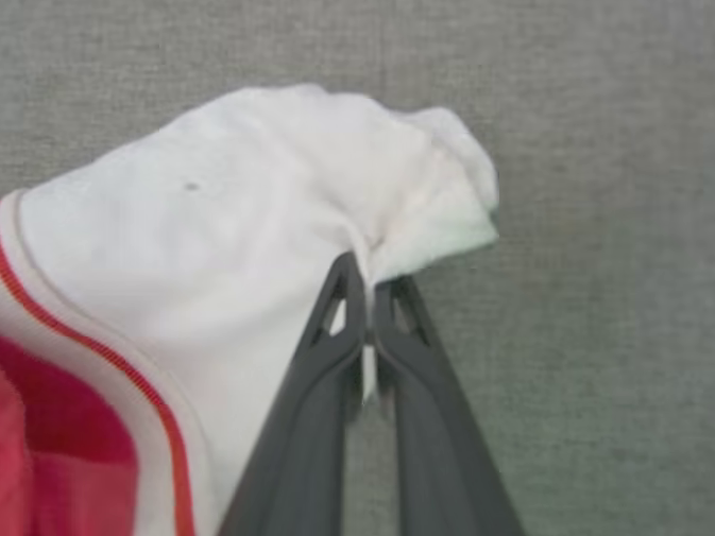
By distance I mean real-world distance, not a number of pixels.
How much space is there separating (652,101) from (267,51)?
0.343 ft

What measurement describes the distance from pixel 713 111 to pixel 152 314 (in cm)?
15.0

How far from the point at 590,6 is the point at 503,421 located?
0.362 feet

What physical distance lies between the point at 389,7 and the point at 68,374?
13.0 cm

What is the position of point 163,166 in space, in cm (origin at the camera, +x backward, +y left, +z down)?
(-13.0, 4.9, -2.6)

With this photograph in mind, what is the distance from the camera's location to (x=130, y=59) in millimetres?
153

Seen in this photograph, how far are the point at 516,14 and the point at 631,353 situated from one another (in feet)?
0.30

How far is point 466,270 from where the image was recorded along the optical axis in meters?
0.13

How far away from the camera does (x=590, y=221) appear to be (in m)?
0.13

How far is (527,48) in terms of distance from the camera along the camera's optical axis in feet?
0.44

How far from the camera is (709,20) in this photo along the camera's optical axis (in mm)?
128

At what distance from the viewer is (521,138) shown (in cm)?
13.2

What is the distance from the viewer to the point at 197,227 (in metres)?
0.13

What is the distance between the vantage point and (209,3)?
0.15m

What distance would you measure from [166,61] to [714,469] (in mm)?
180

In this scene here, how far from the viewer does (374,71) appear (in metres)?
0.14

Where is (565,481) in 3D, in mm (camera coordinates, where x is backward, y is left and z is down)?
(-125, -50, 51)

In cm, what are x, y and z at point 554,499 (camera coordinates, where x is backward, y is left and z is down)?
(-12.6, -4.7, 5.5)
